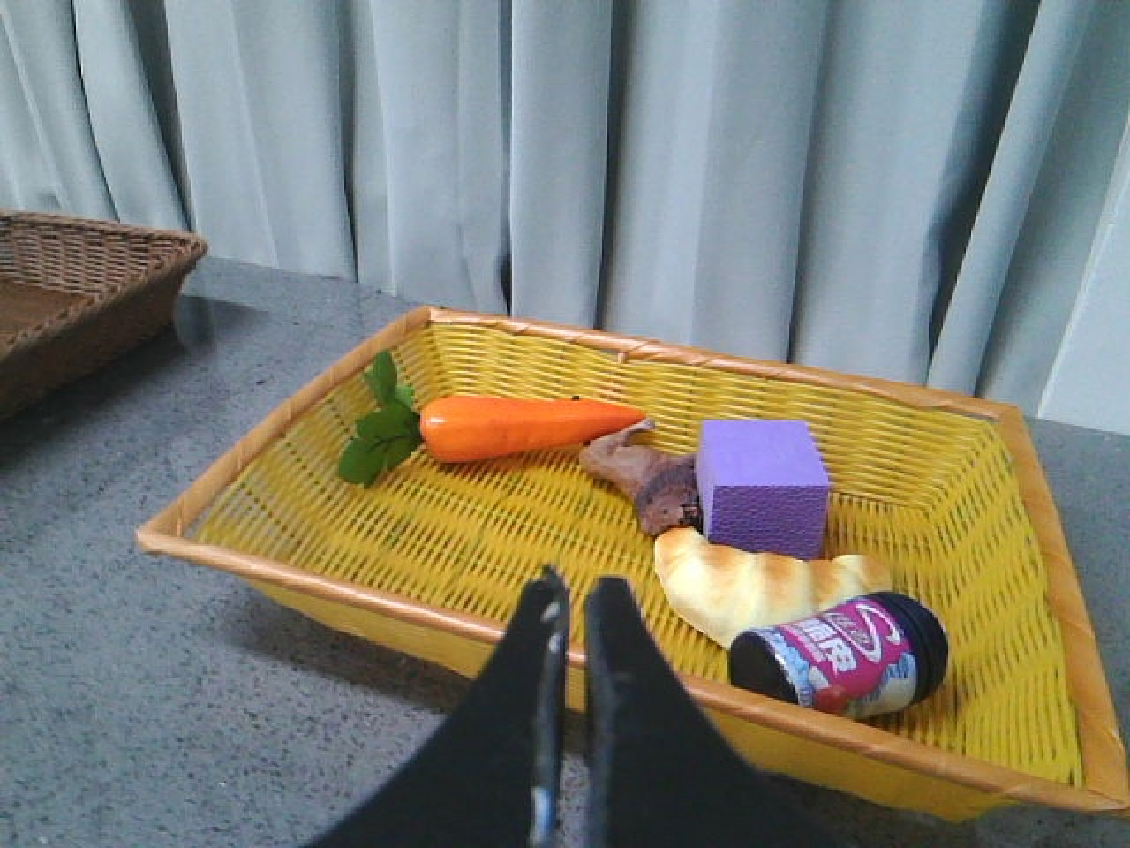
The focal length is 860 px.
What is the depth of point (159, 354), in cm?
66.2
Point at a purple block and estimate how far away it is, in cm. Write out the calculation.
Location: (763, 477)
Endpoints: (700, 490), (828, 490)
Span in pixels = 828 - 700 = 128 px
True span: about 6.4 cm
Depth = focal length * true span / span in pixels = 860 * 6.4 / 128 = 43.0 cm
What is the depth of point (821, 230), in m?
0.66
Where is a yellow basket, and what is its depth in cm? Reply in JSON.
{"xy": [414, 564], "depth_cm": 45.3}
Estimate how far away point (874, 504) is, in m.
0.52
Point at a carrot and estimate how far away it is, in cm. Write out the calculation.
Location: (465, 428)
Endpoints: (421, 429), (622, 429)
Span in pixels = 622 - 421 = 201 px
True span: about 12.3 cm
Depth = focal length * true span / span in pixels = 860 * 12.3 / 201 = 52.6 cm
